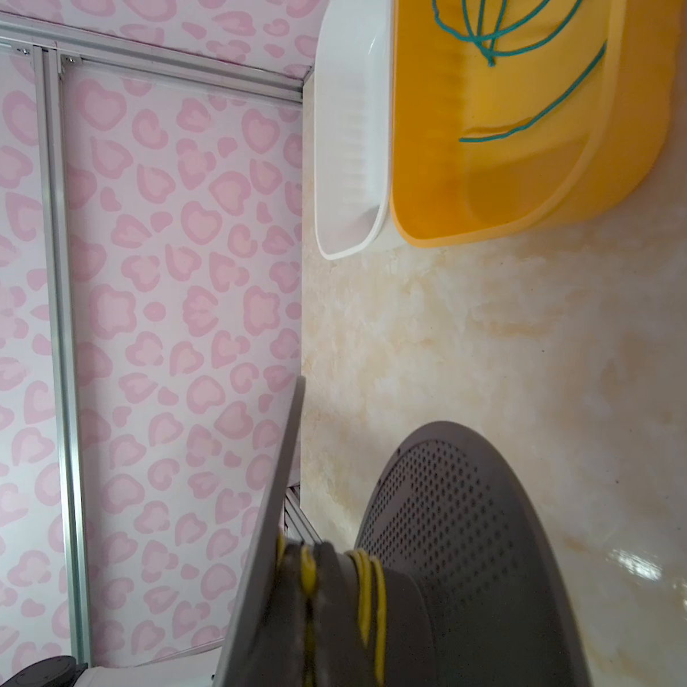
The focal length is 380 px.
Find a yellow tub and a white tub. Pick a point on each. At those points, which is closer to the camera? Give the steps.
Yellow tub: pixel (600, 146), depth: about 16.1 cm
White tub: pixel (352, 75), depth: about 44.1 cm
Compare the depths: 16.1 < 44.1
Closer to the camera: yellow tub
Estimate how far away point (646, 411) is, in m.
0.203
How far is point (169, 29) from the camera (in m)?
0.573
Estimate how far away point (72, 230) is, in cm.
63.0
